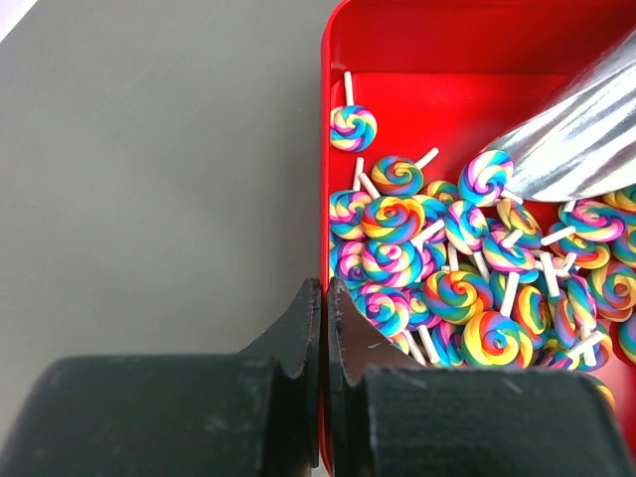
<question>What's the camera depth reading for point (276, 242)?
1) 6.9 cm 2) 19.2 cm 3) 11.5 cm</question>
<answer>2) 19.2 cm</answer>
<question>From the camera's point of view, is point (177, 74) more than 26 cm away?
1) Yes 2) No</question>
<answer>2) No</answer>
<question>If I'm looking through this camera, how far away is point (71, 229)?
1) 41.9 cm 2) 19.4 cm</question>
<answer>2) 19.4 cm</answer>
